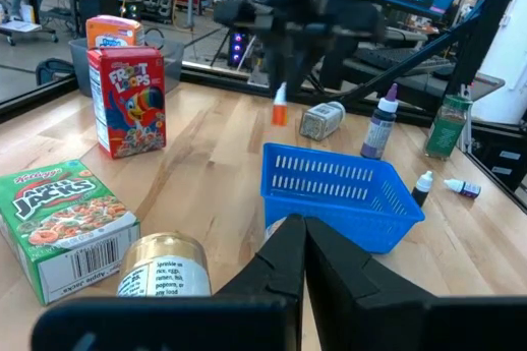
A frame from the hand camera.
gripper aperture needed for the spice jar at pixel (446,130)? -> Something like 0.052 m.
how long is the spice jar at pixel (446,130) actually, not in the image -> Probably 0.120 m.
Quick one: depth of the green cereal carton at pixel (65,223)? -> Looks like 0.258 m.
